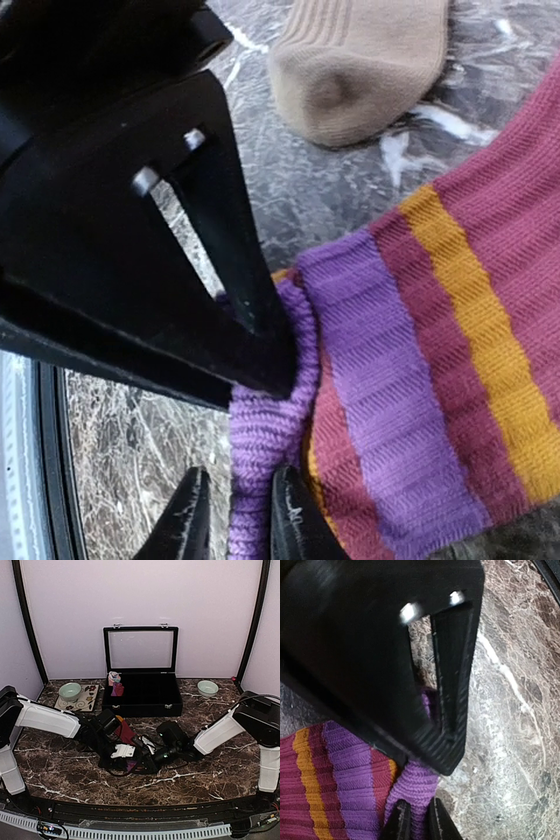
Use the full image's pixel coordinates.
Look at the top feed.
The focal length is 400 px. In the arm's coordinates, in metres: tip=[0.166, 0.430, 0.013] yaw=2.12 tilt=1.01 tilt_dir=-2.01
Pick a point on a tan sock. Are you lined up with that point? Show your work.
Tan sock: pixel (358, 70)
Spot straight below the gripper: (243, 483)
Gap right in the picture ≈ 0.045 m
Gap up in the picture ≈ 0.110 m
Picture right, in the arm's axes = (cos(yaw), sin(yaw)) = (cos(2.12), sin(2.12)) = (-0.522, 0.853)
Picture up, in the arm's axes = (-sin(yaw), cos(yaw)) = (-0.853, -0.522)
Move = gap right · picture right + gap up · picture up = 0.045 · (-0.522, 0.853) + 0.110 · (-0.853, -0.522) = (-0.117, -0.019) m
New position = tip + move = (0.166, 0.430) + (-0.117, -0.019) = (0.049, 0.411) m
Length of the move = √((-0.117)² + (-0.019)²) = 0.119 m
Lined up (within 0.02 m)? 0.119 ≥ 0.02, so no
